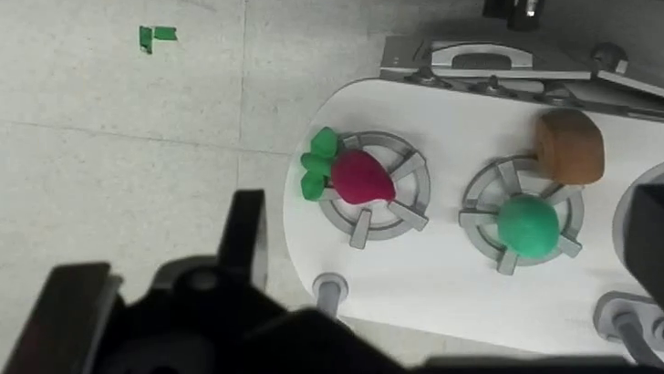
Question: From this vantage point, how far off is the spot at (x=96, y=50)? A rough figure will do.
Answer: 1279 millimetres

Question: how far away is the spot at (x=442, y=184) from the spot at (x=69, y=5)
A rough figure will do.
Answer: 842 millimetres

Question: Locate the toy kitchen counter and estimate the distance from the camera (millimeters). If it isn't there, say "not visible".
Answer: (x=450, y=289), 860 millimetres

